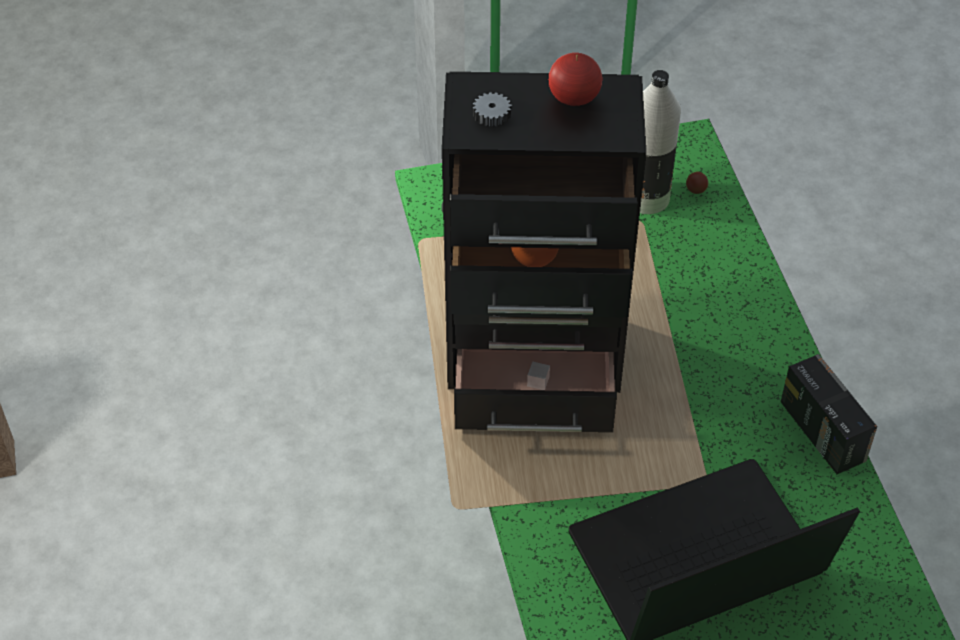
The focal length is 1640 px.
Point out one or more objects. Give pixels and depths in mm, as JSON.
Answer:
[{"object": "box", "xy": [828, 414], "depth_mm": 2692}, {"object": "bottle", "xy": [659, 142], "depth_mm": 2977}]

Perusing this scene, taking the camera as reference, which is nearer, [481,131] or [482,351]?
[481,131]

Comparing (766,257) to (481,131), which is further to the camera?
(766,257)

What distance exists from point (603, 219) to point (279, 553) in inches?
64.25

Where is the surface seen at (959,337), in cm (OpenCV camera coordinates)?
(120.8, 4.4, 413.0)

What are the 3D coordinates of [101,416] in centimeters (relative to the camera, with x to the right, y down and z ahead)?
(-91.7, 23.4, 397.1)

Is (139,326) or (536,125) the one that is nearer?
(536,125)

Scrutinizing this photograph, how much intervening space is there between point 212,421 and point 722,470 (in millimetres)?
1619

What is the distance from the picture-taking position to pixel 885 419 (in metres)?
3.966

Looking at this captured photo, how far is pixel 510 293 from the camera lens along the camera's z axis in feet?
8.065

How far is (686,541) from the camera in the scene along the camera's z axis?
8.659ft

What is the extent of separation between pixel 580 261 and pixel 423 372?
60.52 inches

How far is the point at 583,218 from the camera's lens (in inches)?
93.72

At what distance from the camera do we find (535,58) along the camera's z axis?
480.7 centimetres

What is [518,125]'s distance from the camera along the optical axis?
2.438 m

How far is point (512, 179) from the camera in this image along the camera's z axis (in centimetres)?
252.2

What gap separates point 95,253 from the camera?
4312 millimetres

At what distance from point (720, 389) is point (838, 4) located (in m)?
2.463
